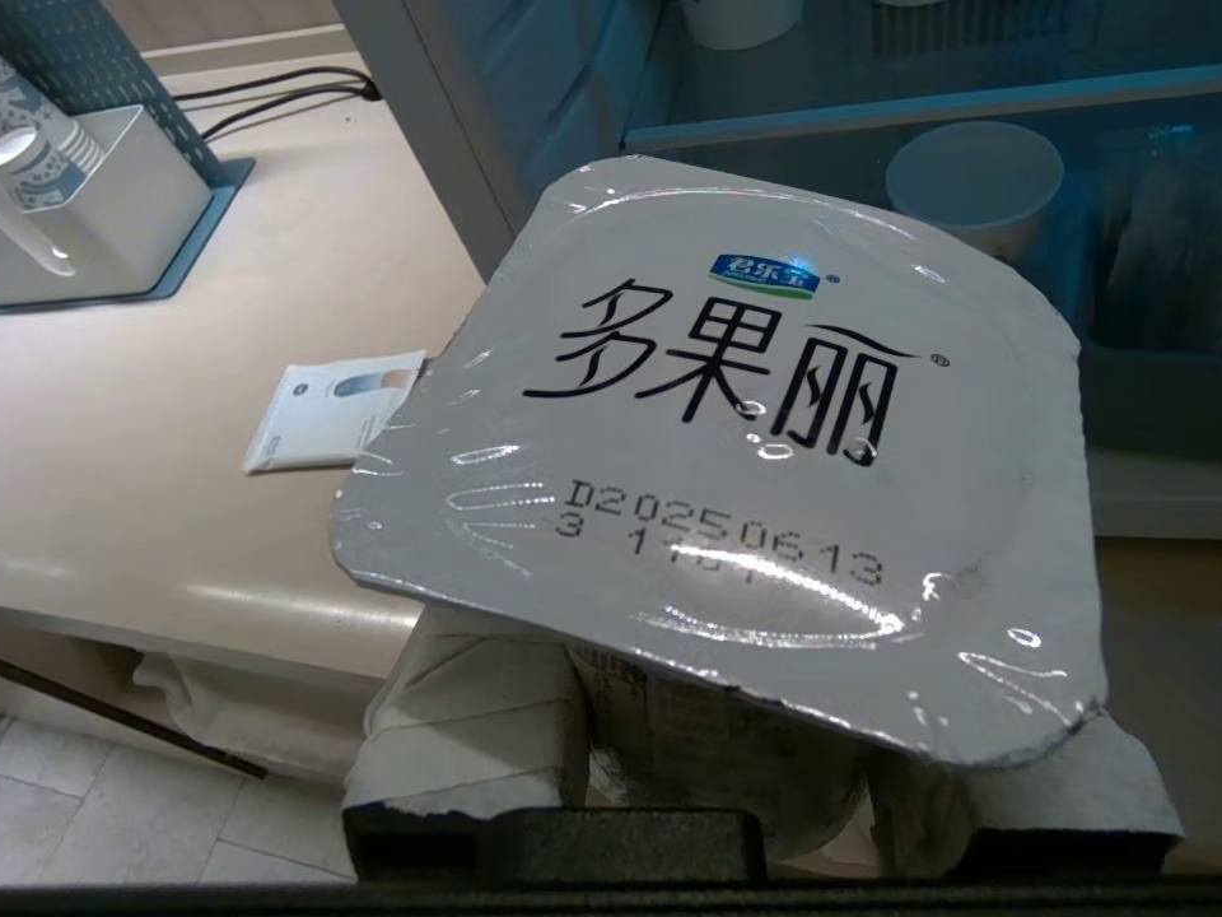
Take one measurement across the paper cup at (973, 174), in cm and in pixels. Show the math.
Real span ≈ 7.3 cm
Endpoints: (906, 143), (1047, 209)
Apparent span = √((1047 − 906)² + (209 − 143)²) = 156 px
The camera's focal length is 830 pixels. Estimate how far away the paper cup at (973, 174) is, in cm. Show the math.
Distance = focal length × real span ÷ apparent span = 830 × 7.3 ÷ 156 = 38.8 cm
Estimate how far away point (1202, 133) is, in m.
0.307
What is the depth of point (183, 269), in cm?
77.4
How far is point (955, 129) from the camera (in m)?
0.382
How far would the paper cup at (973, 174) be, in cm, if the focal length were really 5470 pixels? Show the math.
Distance = focal length × real span ÷ apparent span = 5470 × 7.3 ÷ 156 = 256.0 cm
